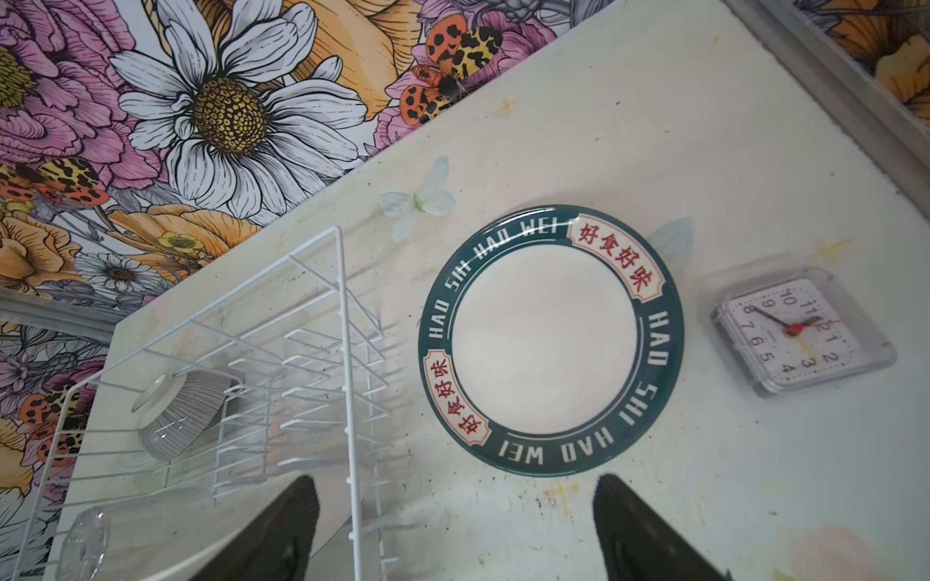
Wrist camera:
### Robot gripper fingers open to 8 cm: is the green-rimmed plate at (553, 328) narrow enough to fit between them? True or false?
False.

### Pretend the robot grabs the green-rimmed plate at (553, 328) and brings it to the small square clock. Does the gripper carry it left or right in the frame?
Right.

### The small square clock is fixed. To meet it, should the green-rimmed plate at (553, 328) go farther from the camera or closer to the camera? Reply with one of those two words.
Closer.

